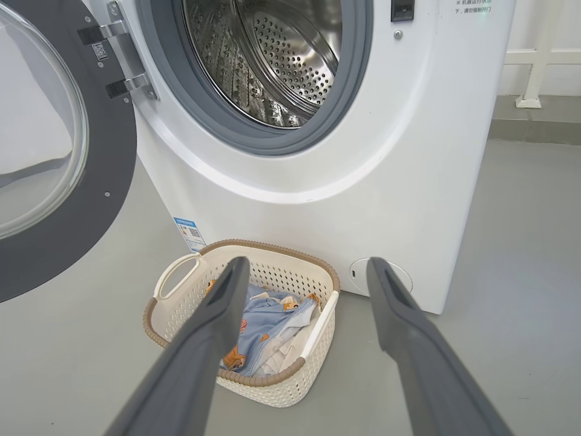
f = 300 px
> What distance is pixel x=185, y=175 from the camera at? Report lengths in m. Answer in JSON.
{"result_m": 0.527}
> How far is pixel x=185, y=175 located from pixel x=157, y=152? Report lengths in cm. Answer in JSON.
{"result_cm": 6.5}
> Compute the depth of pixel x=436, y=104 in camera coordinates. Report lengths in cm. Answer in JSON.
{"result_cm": 28.2}
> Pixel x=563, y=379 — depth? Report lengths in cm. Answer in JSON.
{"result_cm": 36.9}
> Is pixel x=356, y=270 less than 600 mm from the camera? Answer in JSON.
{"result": true}
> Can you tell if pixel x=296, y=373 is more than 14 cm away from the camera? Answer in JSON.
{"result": true}
